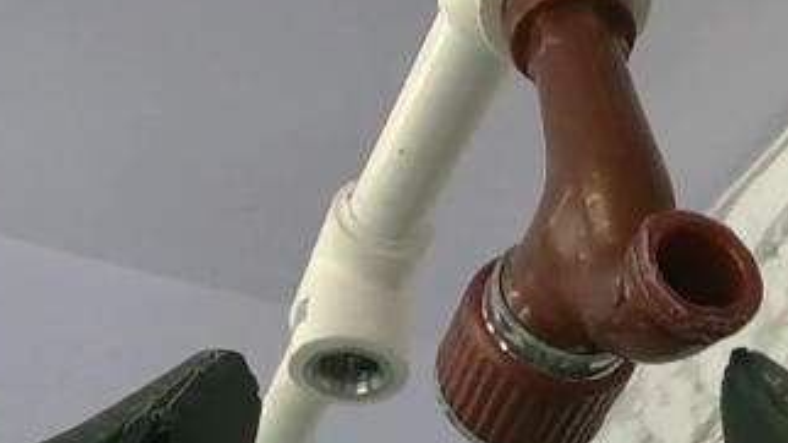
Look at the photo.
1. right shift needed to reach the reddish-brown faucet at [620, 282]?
Yes
